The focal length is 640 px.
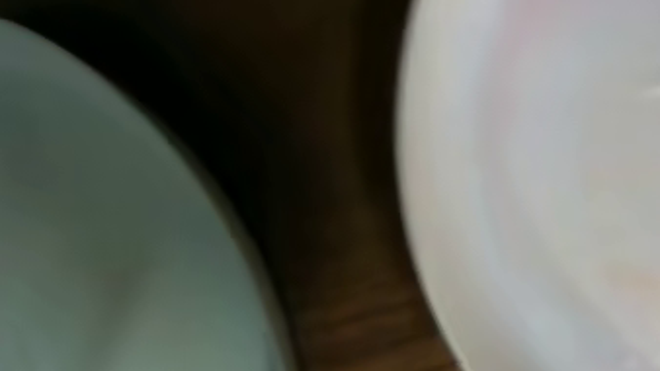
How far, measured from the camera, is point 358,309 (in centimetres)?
16.0

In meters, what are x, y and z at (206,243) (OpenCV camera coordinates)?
(-0.032, 0.015, 0.163)

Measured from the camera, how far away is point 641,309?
0.137m

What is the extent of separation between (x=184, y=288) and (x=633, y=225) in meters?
0.110

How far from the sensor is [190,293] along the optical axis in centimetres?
16.8

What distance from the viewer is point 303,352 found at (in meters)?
0.165

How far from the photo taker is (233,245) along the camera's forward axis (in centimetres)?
16.0

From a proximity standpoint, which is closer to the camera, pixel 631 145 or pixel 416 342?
pixel 631 145

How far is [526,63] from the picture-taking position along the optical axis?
0.140 m

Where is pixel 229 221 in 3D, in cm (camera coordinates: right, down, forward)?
(-2.6, 0.9, 16.1)

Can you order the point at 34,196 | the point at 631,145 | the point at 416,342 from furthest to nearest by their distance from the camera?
the point at 34,196
the point at 416,342
the point at 631,145

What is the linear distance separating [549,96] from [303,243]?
0.068 meters

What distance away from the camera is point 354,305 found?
0.160 m

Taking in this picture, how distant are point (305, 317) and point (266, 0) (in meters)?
0.081

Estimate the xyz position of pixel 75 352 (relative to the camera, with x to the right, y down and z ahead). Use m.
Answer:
(-0.076, 0.050, 0.183)

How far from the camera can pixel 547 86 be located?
0.139 metres

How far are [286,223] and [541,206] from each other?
0.206 feet

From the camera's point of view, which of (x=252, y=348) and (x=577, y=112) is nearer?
(x=577, y=112)

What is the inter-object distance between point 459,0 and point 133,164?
0.292 feet

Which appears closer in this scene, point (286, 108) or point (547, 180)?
point (547, 180)

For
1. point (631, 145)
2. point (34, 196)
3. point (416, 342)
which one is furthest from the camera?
point (34, 196)

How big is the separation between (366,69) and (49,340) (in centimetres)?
12.3

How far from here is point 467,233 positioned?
14.6 centimetres
